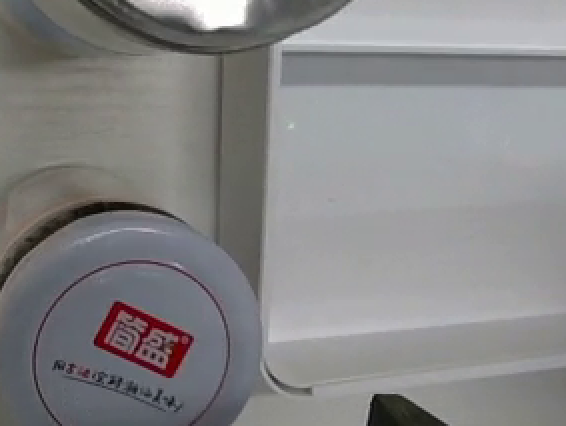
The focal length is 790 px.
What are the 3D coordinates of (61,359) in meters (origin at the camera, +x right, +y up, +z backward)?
(-0.046, -0.030, -0.158)

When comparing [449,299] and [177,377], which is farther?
[449,299]

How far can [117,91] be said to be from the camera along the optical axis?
248mm

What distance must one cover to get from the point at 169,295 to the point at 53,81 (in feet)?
0.346

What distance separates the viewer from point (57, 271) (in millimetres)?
156

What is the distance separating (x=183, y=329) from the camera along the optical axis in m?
0.167

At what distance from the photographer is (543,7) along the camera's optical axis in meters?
0.299

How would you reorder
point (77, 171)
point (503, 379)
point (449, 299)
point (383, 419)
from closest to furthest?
point (383, 419) → point (77, 171) → point (449, 299) → point (503, 379)

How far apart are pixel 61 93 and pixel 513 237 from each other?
178 millimetres

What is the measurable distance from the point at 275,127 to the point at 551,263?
0.152m

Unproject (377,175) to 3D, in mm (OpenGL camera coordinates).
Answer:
(32, 13, -286)

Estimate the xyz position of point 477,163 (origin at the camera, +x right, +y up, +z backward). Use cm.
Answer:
(7.0, 1.7, -30.2)

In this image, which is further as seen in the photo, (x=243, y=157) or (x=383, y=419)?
(x=243, y=157)

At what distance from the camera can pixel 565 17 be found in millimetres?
304

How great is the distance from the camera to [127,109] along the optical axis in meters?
0.251

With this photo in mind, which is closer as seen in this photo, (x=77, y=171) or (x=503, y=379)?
(x=77, y=171)

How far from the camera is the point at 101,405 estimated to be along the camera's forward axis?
16.3 cm

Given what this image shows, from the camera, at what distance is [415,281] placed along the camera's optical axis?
302mm

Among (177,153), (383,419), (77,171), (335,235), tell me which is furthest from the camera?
(335,235)

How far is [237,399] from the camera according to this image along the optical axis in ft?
0.577

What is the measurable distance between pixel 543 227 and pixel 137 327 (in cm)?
20.4

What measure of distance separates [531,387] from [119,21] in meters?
0.282

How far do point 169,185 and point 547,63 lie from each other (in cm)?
14.5
